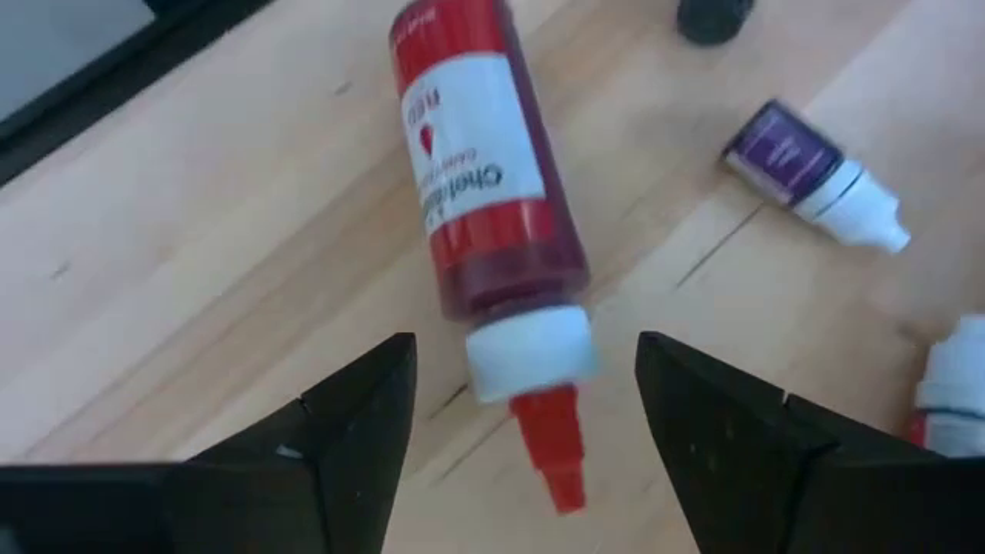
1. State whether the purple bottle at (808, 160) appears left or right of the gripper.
right
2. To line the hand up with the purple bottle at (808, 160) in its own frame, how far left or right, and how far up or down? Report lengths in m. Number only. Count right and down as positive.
[0.068, -0.039]
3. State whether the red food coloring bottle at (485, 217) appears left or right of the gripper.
left
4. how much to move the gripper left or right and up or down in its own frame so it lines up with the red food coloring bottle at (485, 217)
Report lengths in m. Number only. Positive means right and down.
[-0.012, -0.030]
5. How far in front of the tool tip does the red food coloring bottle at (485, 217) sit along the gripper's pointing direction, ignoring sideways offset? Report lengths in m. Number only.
0.008
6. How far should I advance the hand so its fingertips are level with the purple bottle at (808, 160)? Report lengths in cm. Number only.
3.0
